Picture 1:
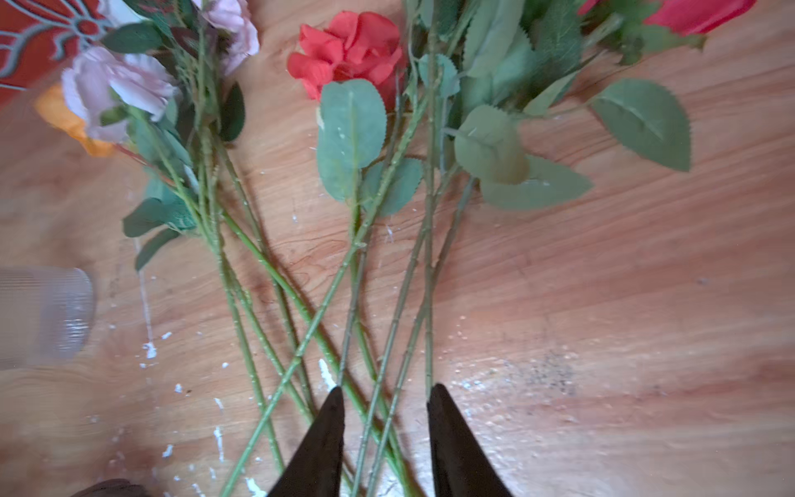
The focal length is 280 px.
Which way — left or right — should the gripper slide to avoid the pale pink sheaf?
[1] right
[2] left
[1] right
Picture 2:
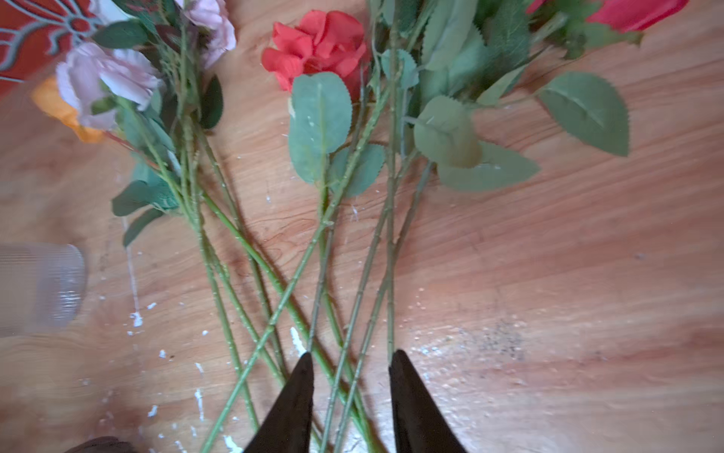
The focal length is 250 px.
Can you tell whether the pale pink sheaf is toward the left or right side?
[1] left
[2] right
[1] left
